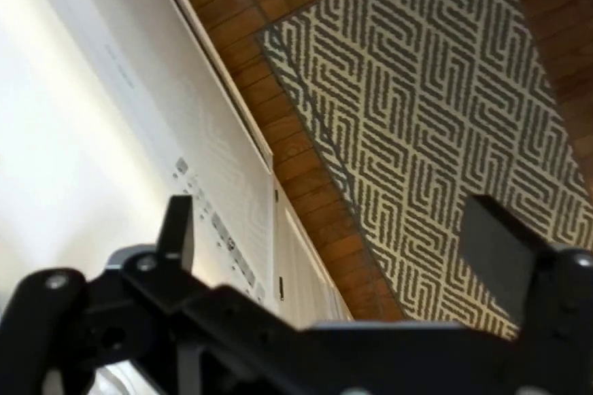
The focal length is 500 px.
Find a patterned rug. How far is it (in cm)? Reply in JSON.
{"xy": [404, 59], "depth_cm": 128.6}
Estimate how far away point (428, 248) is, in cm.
146.2
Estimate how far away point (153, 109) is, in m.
0.517
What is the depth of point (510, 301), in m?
0.133
